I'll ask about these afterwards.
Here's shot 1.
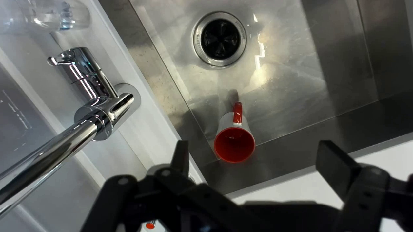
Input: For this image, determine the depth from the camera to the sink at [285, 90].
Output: Approximately 572 mm.
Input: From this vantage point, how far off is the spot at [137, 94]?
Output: Approximately 420 mm.
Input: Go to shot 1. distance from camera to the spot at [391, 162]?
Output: Approximately 451 mm.
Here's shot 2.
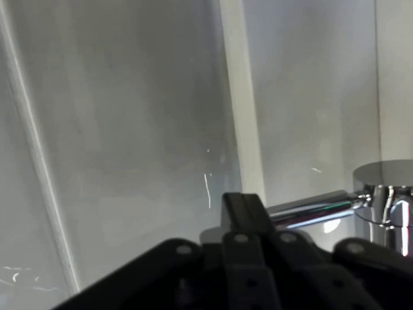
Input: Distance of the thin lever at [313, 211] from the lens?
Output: Approximately 192 mm.
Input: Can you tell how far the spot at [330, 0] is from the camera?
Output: Approximately 234 mm.
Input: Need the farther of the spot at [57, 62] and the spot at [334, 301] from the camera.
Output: The spot at [57, 62].
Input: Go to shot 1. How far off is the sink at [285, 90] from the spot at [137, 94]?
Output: Approximately 345 mm.
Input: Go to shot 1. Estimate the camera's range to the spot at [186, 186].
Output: Approximately 101 mm.
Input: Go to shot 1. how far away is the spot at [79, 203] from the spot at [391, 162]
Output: Approximately 538 mm.
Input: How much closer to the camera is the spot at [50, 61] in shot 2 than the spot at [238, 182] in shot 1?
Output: 395 mm.
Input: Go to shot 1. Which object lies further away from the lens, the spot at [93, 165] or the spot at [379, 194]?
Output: The spot at [93, 165].
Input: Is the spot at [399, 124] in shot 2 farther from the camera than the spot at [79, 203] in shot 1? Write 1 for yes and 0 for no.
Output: 0
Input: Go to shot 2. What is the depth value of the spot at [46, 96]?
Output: Approximately 165 mm.
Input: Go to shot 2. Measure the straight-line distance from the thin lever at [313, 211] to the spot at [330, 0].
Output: Approximately 119 mm.
